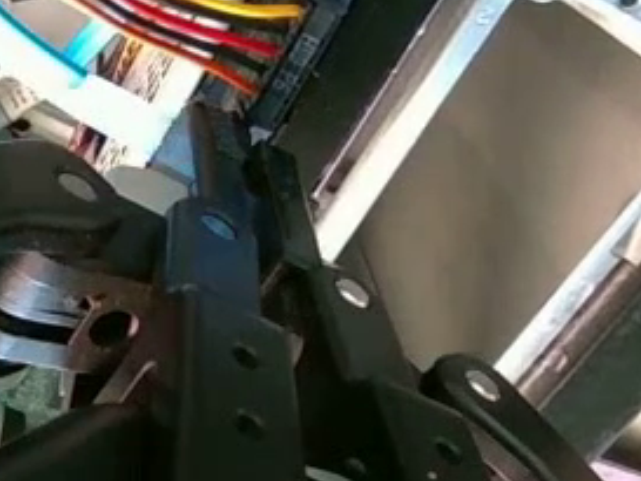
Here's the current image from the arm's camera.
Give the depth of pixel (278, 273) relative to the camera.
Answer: Approximately 0.132 m
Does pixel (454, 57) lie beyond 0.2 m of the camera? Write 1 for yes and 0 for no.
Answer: 0
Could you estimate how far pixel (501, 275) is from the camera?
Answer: Approximately 0.239 m
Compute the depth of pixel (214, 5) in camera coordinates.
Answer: Approximately 0.148 m
